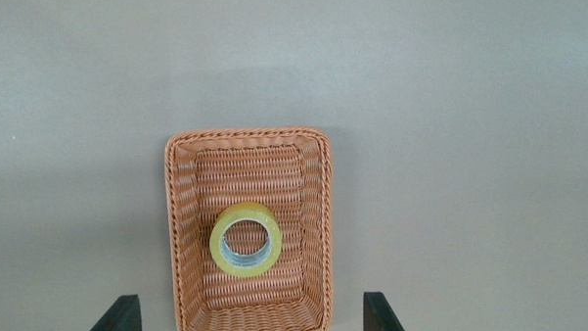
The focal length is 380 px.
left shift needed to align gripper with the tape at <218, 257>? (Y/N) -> Y
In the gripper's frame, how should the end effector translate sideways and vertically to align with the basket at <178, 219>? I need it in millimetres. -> Move 133 millimetres to the left and 72 millimetres down.
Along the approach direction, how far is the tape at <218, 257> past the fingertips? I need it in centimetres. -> Still 40.8 centimetres.
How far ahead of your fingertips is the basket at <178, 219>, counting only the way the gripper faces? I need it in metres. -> 0.396 metres in the pointing direction.
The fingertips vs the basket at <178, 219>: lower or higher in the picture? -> In the picture, the fingertips appear lower than the basket at <178, 219>.
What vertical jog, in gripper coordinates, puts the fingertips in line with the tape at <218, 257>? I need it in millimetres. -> The up/down move of the end effector in its own frame that lines it up with the tape at <218, 257> is 134 millimetres down.
